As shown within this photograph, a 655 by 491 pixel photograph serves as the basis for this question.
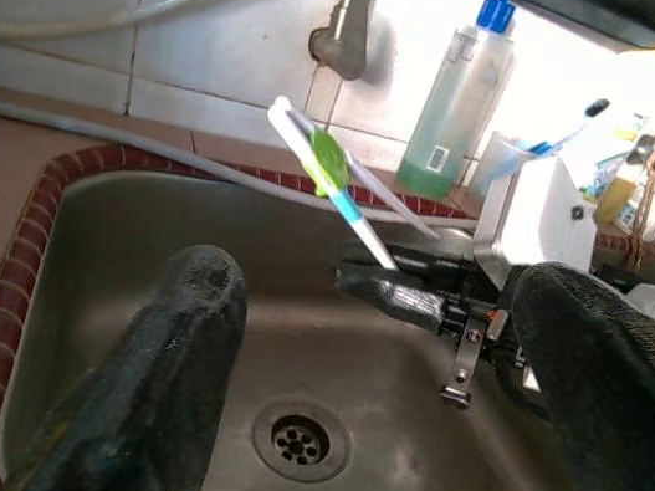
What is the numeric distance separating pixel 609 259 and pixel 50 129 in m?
0.66

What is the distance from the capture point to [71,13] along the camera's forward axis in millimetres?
414

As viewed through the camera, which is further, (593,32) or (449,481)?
(593,32)

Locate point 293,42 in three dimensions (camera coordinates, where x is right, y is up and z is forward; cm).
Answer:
(-3.2, 19.3, 48.0)

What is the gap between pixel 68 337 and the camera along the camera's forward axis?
0.38m

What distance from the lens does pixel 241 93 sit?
492mm

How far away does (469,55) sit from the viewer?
48.2 centimetres

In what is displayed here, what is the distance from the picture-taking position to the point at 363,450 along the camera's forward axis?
44.5cm

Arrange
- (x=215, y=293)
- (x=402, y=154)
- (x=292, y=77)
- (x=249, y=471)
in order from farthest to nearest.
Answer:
1. (x=402, y=154)
2. (x=292, y=77)
3. (x=249, y=471)
4. (x=215, y=293)

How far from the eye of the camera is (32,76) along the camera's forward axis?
1.407ft

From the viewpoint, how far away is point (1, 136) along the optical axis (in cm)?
36.0

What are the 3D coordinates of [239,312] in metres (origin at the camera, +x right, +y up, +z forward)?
(-0.016, -0.012, 0.092)

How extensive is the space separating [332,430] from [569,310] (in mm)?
404

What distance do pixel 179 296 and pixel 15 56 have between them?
0.44 metres

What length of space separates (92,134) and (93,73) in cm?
7.6

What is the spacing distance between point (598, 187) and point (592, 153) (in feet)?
0.16

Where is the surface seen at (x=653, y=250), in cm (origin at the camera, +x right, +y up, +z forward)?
(47.0, -0.7, 69.6)

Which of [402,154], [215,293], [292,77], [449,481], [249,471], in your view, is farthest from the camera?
[402,154]

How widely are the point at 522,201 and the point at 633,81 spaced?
470 millimetres

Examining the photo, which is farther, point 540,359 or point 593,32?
point 593,32

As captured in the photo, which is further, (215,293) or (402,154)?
(402,154)

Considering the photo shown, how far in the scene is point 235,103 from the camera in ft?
1.62

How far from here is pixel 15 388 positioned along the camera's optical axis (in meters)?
0.22
